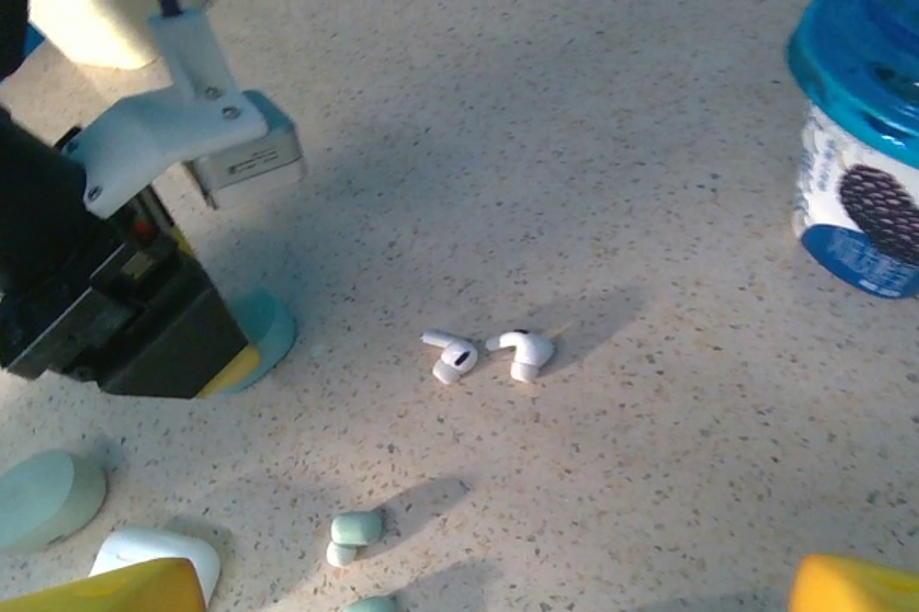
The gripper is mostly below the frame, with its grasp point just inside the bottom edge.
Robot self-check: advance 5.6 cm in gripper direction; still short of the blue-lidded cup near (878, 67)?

yes

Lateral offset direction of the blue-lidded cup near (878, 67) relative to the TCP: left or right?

right

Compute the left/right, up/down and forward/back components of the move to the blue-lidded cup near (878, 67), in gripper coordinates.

right by 11.7 cm, then up by 7.6 cm, then forward by 13.1 cm

